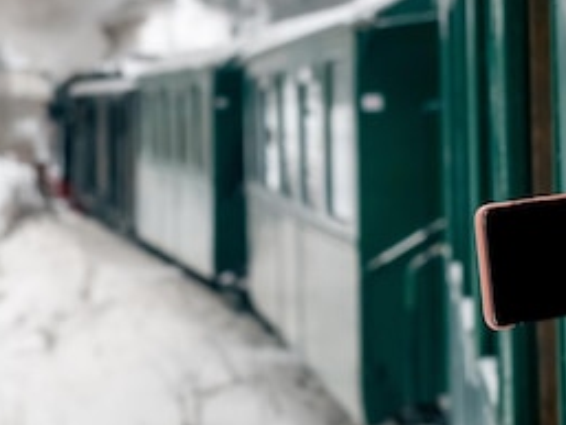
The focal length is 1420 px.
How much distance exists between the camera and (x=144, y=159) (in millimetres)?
19630

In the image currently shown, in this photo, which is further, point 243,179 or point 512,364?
point 243,179

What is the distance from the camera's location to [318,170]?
9028mm

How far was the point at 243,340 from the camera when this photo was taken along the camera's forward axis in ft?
42.0

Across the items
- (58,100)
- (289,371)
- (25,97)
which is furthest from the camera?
(25,97)

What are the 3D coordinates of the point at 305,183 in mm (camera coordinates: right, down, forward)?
(150, -195, 9660)

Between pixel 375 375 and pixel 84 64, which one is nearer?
pixel 375 375

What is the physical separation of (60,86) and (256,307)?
18.3 meters

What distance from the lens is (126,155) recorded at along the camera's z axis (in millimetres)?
21634

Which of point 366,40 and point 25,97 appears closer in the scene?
point 366,40

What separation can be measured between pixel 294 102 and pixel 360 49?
2.12 meters

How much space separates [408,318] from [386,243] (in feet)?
1.47

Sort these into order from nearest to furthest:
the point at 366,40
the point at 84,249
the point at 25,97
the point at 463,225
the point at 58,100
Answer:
1. the point at 463,225
2. the point at 366,40
3. the point at 84,249
4. the point at 58,100
5. the point at 25,97

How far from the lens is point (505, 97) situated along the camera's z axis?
10.1 ft

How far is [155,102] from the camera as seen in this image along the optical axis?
18358mm

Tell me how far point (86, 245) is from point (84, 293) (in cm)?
524

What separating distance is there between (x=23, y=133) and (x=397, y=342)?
56167mm

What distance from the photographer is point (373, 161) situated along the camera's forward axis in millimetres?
7878

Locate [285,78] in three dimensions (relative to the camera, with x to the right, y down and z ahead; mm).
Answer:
(16, -955, 10101)

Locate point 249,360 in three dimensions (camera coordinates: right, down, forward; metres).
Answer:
(-0.28, 1.23, 11.82)

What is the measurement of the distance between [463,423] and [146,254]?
49.3ft

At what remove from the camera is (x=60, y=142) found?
31.0m

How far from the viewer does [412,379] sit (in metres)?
8.09
